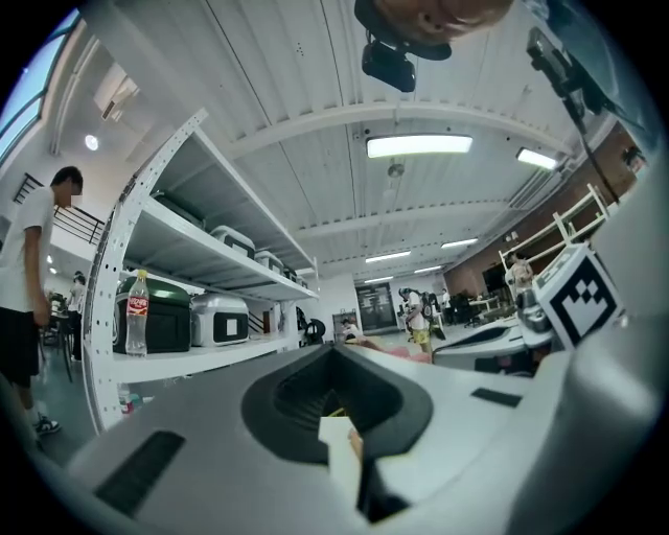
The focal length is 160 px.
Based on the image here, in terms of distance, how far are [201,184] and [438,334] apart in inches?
123.65

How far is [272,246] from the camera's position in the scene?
1.41 m

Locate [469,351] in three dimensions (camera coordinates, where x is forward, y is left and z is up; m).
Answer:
(0.108, -0.126, -0.077)

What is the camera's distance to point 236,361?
0.49 meters

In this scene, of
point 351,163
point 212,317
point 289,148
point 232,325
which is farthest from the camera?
point 351,163

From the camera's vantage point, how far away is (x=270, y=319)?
13.921ft

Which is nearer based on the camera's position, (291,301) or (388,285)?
(291,301)

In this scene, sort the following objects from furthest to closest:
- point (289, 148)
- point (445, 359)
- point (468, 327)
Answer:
point (468, 327) > point (289, 148) > point (445, 359)

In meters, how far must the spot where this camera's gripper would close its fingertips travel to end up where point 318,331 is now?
1.20

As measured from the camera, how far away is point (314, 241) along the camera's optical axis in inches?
137.74

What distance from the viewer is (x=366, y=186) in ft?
6.97

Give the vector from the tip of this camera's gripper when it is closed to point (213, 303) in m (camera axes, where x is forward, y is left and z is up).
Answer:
(0.514, 0.568, -0.109)

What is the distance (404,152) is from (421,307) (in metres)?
2.15

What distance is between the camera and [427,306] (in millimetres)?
2271

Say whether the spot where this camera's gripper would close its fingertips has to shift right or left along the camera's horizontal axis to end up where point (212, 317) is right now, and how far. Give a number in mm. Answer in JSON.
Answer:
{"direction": "left", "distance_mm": 552}

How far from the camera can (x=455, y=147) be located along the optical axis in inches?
44.22

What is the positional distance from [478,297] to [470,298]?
10.37 inches

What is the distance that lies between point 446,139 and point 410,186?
110.9cm

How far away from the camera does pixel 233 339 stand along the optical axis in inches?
26.66

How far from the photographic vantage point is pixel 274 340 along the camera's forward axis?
2.719 ft

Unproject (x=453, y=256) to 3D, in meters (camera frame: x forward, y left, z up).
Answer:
(4.644, -4.107, 0.426)

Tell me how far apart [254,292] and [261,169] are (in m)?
1.46

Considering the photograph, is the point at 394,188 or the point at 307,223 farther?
the point at 307,223

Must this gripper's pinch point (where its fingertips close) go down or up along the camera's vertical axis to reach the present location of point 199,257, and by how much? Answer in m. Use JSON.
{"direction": "up", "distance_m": 0.106}

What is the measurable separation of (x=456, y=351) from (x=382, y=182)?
2.43 metres

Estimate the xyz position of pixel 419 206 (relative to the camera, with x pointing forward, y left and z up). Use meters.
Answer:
(2.623, -1.614, 1.176)

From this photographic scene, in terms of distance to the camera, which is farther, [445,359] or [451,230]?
[451,230]
